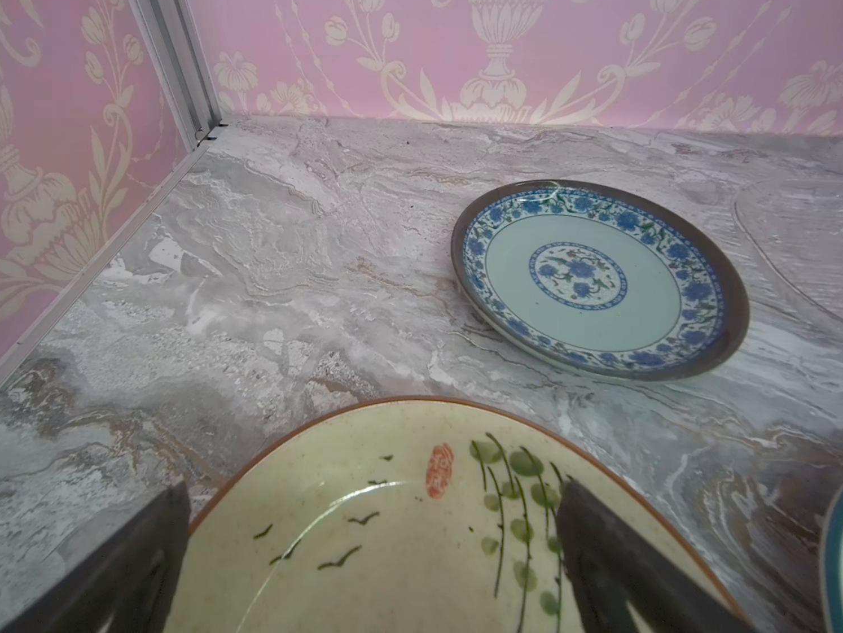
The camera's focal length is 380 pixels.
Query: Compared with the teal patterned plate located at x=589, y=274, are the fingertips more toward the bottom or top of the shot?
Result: The fingertips are closer to the bottom edge than the teal patterned plate located at x=589, y=274.
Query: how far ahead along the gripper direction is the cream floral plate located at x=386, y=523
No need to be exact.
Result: Looks like 0.03 metres.
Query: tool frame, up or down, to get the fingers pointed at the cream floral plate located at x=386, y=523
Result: Go down.
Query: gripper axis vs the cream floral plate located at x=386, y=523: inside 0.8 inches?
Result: No
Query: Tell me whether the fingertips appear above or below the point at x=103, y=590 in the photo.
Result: The fingertips appear above the point at x=103, y=590 in the photo.
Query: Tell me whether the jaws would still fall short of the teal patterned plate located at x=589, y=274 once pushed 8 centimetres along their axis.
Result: Yes
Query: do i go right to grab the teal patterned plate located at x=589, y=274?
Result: Yes
